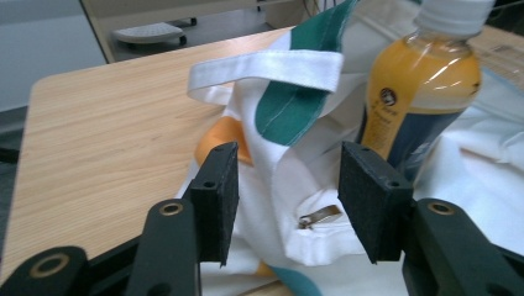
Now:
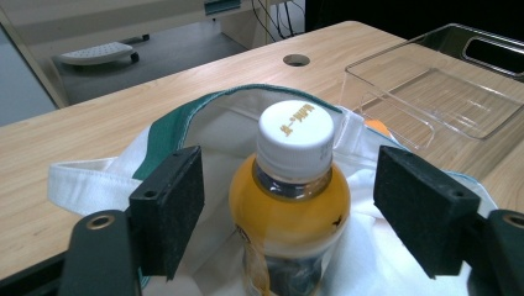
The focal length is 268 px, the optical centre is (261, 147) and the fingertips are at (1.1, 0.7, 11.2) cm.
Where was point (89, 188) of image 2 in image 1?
[257, 60]
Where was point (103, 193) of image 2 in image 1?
[271, 61]
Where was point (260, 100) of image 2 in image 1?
[393, 9]
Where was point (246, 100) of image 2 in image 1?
[381, 9]
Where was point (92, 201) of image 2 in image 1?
[262, 67]
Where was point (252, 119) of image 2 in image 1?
[377, 31]
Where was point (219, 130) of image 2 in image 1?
[347, 39]
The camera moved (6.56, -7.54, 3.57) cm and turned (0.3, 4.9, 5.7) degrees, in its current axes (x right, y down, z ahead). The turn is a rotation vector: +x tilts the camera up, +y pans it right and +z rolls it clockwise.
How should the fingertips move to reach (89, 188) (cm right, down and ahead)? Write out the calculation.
Same point in image 1: (257, 60)
Lens distortion: small
Without the rotation = (257, 60) rotated by (-0.3, -4.9, -5.7) degrees = (225, 63)
Shift in x = 225 - 89 = 136 px
Pixels from centre = 225 - 261 = -36 px
Depth = (focal length · move right - pixels from centre · move ahead) / shift = (268 · 6.56 - (-36) · 3.57) / 136 = (1758.08 - (-128.52)) / 136 = 1886.6 / 136 = 13.9 cm
Right of the camera = (x - centre x) · depth / focal length = (89 - 261) · 13.9 / 268 = -8.9 cm
Down from the camera = (y - centre y) · depth / focal length = (188 - 147) · 13.9 / 268 = 2.1 cm
From the fingertips = (right, down, depth) - fingertips = (-8.9, 2.1, 13.9) - (1.1, 0.7, 11.2) = (-10.0, 1.4, 2.7) cm
Between the fingers? no
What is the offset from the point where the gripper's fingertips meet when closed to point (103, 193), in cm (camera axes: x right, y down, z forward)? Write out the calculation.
Same point in image 1: (271, 61)
Lens distortion: small
Without the rotation = (271, 61) rotated by (-0.3, -4.9, -5.7) degrees = (240, 63)
Shift in x = 240 - 103 = 137 px
Pixels from centre = 240 - 261 = -21 px
Depth = (focal length · move right - pixels from centre · move ahead) / shift = (268 · 6.56 - (-21) · 3.57) / 137 = (1758.08 - (-74.97)) / 137 = 1833.05 / 137 = 13.4 cm
Right of the camera = (x - centre x) · depth / focal length = (103 - 261) · 13.4 / 268 = -7.9 cm
Down from the camera = (y - centre y) · depth / focal length = (193 - 147) · 13.4 / 268 = 2.3 cm
From the fingertips = (right, down, depth) - fingertips = (-7.9, 2.3, 13.4) - (1.1, 0.7, 11.2) = (-9.0, 1.6, 2.2) cm
Between the fingers? no
